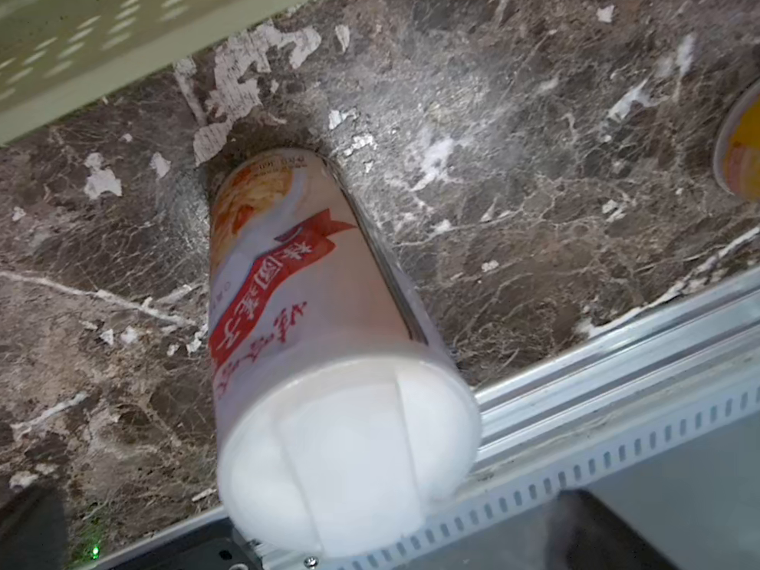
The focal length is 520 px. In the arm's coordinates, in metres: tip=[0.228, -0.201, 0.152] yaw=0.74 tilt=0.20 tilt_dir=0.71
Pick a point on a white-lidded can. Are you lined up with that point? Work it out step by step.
White-lidded can: at (344, 402)
Spot straight below the gripper: (285, 419)
Offset right in the image ≈ 0.013 m
Offset up in the image ≈ 0.003 m
Image right, in the arm's axes = (cos(yaw), sin(yaw)) = (cos(0.74), sin(0.74)) = (0.738, 0.674)
Image up, in the arm's axes = (-sin(yaw), cos(yaw)) = (-0.674, 0.738)
Move = offset right × image right + offset up × image up = 0.013 × (0.738, 0.674) + 0.003 × (-0.674, 0.738) = (0.008, 0.011) m
Goal = tip + move = (0.228, -0.201) + (0.008, 0.011) = (0.236, -0.190) m
Length of the move = √(0.008² + 0.011²) = 0.014 m
Lined up (within 0.02 m)? 0.014 < 0.02, so yes
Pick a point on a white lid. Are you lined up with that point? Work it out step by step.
White lid: at (349, 453)
Spot straight below the gripper: (285, 419)
Offset right in the image ≈ 0.015 m
Offset up in the image ≈ -0.011 m
Image right, in the arm's axes = (cos(yaw), sin(yaw)) = (cos(0.74), sin(0.74)) = (0.738, 0.674)
Image up, in the arm's axes = (-sin(yaw), cos(yaw)) = (-0.674, 0.738)
Move = offset right × image right + offset up × image up = 0.015 × (0.738, 0.674) + (-0.011) × (-0.674, 0.738) = (0.018, 0.002) m
Goal = tip + move = (0.228, -0.201) + (0.018, 0.002) = (0.246, -0.199) m
Length of the move = √(0.018² + 0.002²) = 0.018 m
Lined up (within 0.02 m)? 0.018 < 0.02, so yes
